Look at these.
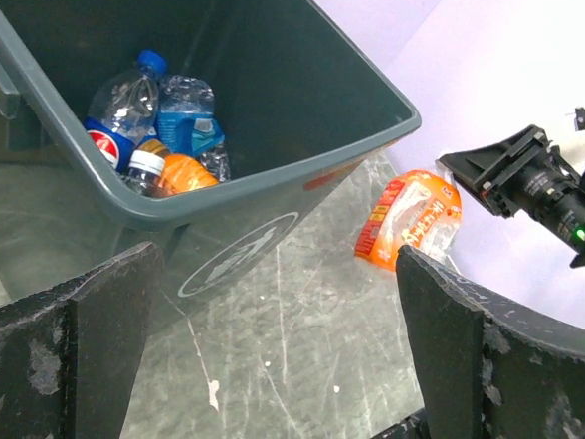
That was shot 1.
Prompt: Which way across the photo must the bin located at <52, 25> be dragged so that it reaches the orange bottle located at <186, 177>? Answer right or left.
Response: Right

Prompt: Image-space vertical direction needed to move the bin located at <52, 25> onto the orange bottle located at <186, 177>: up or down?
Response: Down

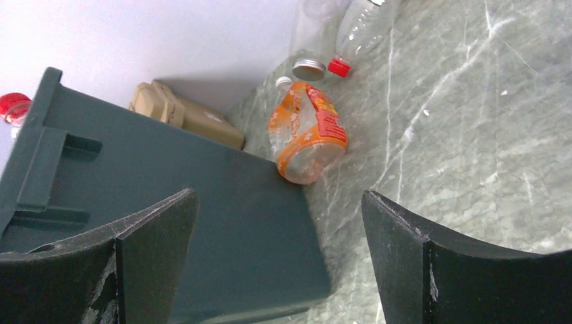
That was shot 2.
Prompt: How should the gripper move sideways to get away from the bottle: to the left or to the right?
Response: Left

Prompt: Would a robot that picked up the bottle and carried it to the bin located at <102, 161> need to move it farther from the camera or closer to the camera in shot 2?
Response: Closer

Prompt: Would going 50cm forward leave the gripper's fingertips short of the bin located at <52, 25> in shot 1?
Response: No

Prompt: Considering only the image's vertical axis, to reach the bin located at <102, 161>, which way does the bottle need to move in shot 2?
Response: Down

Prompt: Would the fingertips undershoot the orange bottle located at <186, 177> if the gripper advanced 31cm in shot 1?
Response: No

